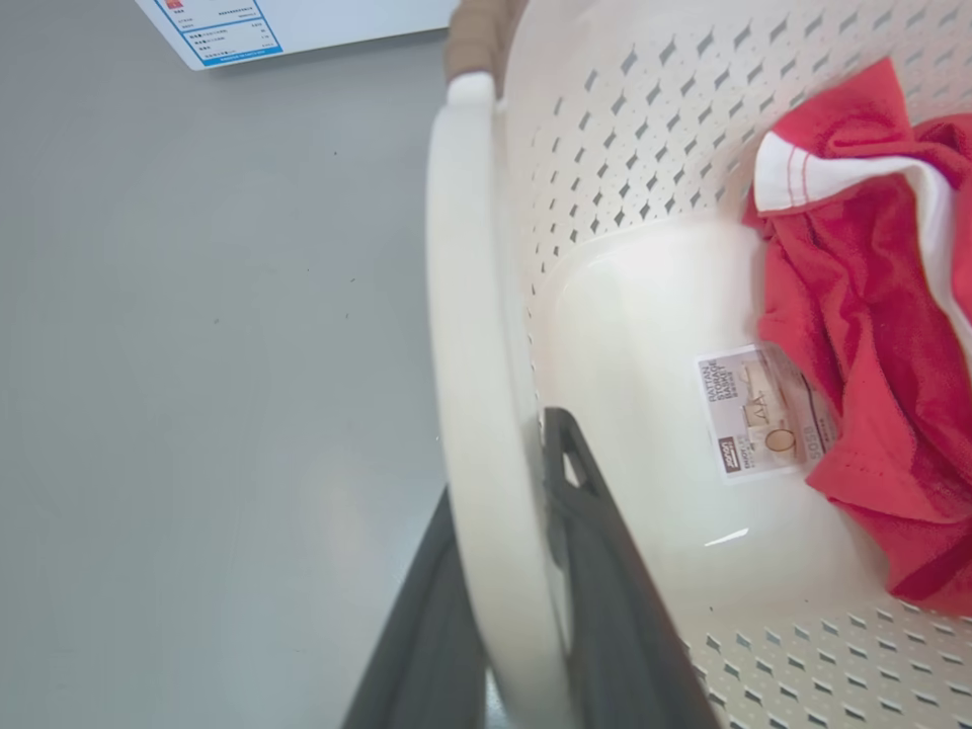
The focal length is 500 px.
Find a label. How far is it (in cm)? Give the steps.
Position in the image: (766, 411)
Edge pixels: (755, 344), (781, 470)
Size in pixels = √((781 - 755)² + (470 - 344)²) = 129 px
Actual size ≈ 5.8 cm
Distance = focal length × actual size / size in pixels = 500 × 5.8 / 129 = 22.5 cm
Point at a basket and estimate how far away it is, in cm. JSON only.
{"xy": [610, 112], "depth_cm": 16.3}
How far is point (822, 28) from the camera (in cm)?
15.4
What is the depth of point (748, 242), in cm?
23.7
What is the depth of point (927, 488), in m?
0.182
